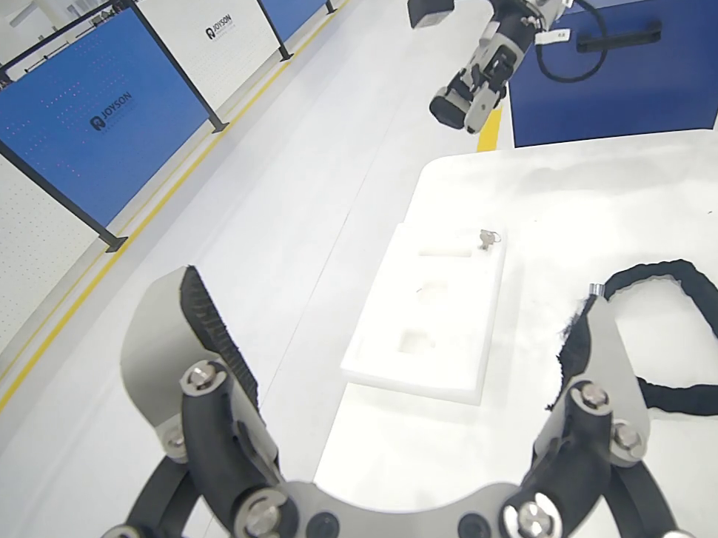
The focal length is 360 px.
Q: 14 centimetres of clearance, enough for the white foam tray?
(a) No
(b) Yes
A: a
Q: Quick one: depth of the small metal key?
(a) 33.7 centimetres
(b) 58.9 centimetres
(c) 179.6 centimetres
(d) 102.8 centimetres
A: b
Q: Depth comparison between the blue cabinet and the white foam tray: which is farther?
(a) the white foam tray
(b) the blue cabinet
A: b
